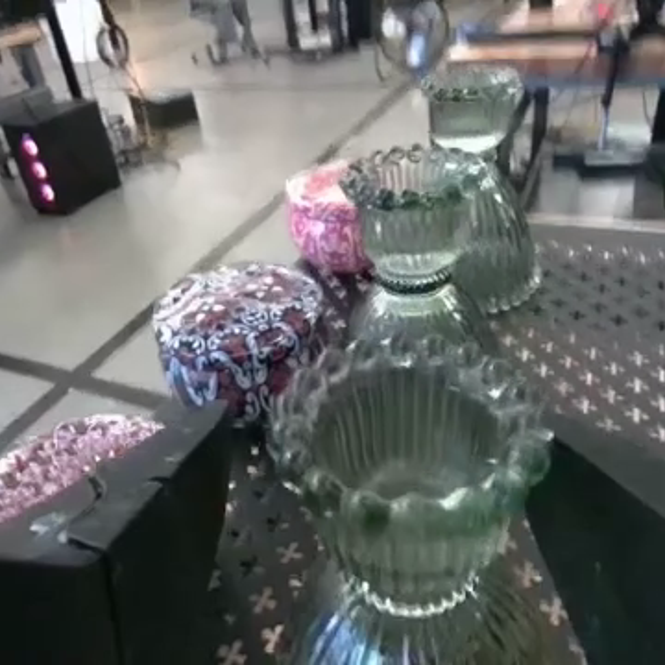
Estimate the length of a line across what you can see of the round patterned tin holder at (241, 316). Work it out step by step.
Real size ≈ 5.9 cm
Opposite edges: (178, 398), (288, 269)
Size in the image = √((288 - 178)² + (398 - 269)²) = 170 px
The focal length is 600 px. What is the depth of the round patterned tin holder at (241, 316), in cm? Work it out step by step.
Distance from the camera = focal length × real size / size in the image = 600 × 5.9 / 170 = 20.8 cm
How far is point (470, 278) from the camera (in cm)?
24.3
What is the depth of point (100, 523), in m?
0.06
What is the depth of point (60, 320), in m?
2.26
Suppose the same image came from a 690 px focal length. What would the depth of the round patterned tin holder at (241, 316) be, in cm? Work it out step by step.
Distance from the camera = focal length × real size / size in the image = 690 × 5.9 / 170 = 23.9 cm
